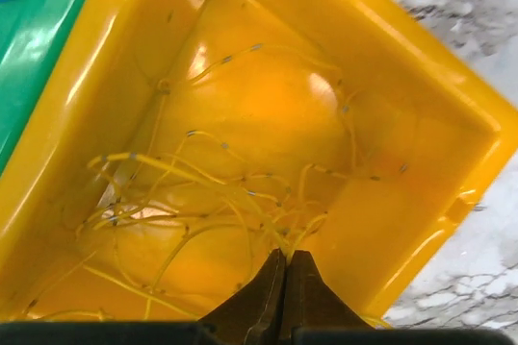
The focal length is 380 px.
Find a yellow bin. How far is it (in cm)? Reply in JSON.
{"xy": [223, 120], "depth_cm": 17.1}
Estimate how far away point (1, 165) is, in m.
0.106
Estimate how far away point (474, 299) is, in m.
0.231
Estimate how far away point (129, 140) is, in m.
0.162
